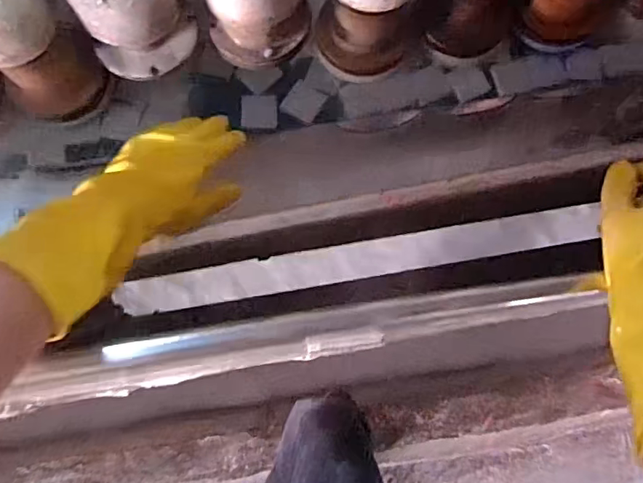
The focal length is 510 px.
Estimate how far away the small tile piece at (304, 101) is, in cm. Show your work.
Opposite edges: (287, 93), (320, 112)
Actual span ≈ 5.1 cm
Span in pixels = √((320 − 287)² + (112 − 93)²) = 38 px
Depth = focal length × actual span / span in pixels = 510 × 5.1 / 38 = 68.4 cm
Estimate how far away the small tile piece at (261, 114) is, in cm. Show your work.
Opposite edges: (240, 112), (278, 112)
Actual span ≈ 5.0 cm
Span in pixels = 278 − 240 = 38 px
Depth = focal length × actual span / span in pixels = 510 × 5.0 / 38 = 67.1 cm
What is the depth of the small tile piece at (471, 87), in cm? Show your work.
Opposite edges: (453, 91), (486, 77)
Actual span ≈ 4.9 cm
Span in pixels = √((486 − 453)² + (91 − 77)²) = 36 px
Depth = focal length × actual span / span in pixels = 510 × 4.9 / 36 = 69.4 cm
